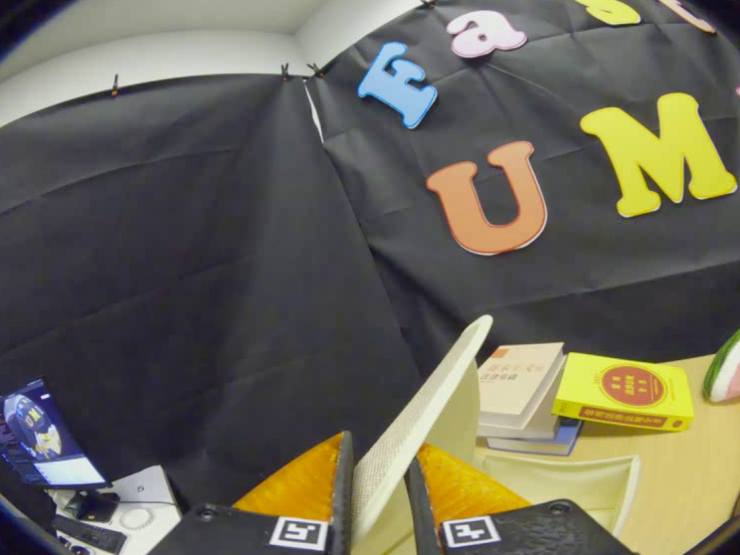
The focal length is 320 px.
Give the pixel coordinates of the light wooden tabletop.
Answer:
(714, 466)

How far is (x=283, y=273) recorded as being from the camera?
35.57 inches

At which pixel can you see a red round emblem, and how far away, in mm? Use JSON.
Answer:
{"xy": [625, 391], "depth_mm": 376}

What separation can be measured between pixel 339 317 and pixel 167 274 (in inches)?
20.81

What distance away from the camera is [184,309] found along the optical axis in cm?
74.2

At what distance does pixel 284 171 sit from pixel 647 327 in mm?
1172

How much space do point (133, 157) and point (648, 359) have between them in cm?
158.0

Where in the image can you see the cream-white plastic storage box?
(585, 486)

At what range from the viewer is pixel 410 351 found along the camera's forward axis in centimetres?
106.5

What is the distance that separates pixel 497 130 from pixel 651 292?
0.631 metres

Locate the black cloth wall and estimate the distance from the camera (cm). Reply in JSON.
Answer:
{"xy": [157, 258], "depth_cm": 71.5}

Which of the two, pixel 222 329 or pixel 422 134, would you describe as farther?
pixel 422 134

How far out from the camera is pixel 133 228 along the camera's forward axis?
0.680 m

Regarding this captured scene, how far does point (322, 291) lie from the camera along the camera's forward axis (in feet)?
3.126

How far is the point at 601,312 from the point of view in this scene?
26.07 inches

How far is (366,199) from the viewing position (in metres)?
1.018

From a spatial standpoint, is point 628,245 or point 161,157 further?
point 161,157

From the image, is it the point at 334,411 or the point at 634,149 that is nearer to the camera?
the point at 634,149

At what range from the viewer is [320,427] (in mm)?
867

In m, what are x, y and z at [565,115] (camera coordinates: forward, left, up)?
(0.586, -0.477, 0.475)

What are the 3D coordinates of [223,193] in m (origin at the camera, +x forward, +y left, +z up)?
(0.834, 0.427, 0.283)
